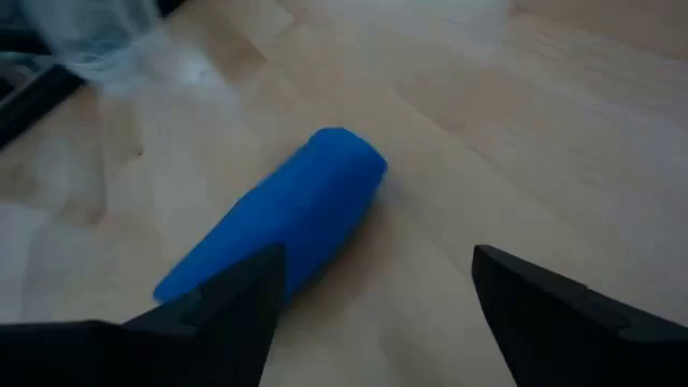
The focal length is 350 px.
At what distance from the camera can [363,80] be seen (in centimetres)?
22.6

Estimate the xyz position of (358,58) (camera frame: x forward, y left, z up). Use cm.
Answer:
(24.0, -0.8, 9.4)

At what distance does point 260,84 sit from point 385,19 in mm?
107

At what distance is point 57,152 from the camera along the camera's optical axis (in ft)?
1.248

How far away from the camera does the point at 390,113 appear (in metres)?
0.201

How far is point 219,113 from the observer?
0.919 ft

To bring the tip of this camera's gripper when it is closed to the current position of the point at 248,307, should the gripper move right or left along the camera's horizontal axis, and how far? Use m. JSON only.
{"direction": "left", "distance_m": 0.032}

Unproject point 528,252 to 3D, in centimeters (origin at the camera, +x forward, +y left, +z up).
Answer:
(13.4, -7.0, -2.2)

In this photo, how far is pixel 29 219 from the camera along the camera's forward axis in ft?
1.071

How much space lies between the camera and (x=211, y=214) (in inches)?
8.79

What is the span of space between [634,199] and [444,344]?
89mm

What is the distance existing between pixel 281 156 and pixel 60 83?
0.410 meters

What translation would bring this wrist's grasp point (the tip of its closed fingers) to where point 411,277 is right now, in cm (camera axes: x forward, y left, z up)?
(4.0, -1.7, -1.7)

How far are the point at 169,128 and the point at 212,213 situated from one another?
0.414 ft

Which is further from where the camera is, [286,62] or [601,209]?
[286,62]

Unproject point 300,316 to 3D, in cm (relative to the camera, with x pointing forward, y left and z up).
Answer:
(16.1, 2.2, -5.6)

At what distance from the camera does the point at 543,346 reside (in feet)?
0.237

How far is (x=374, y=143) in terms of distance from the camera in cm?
19.5

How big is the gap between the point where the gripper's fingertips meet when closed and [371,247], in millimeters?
55

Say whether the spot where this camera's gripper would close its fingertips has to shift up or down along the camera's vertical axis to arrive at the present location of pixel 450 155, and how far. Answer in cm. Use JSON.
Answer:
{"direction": "up", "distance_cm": 3.8}

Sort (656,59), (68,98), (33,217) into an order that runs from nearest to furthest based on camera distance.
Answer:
(656,59)
(33,217)
(68,98)

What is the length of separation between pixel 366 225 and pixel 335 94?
4.05 inches

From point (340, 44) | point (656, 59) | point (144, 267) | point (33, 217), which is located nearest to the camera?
point (656, 59)

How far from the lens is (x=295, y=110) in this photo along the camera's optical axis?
0.241m

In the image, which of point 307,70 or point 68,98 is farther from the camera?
point 68,98

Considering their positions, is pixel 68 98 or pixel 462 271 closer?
pixel 462 271

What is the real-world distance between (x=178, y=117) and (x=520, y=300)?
30.7 centimetres
